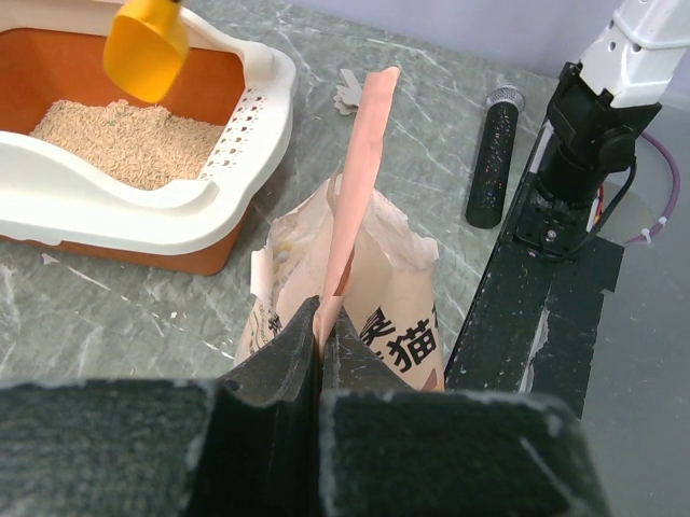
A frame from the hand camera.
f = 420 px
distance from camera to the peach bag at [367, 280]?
18.9 centimeters
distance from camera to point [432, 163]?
53.6 centimeters
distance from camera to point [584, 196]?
46.6 centimeters
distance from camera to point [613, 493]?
32.9 centimeters
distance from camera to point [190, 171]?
50.6 centimeters
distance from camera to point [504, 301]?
42.6 centimeters
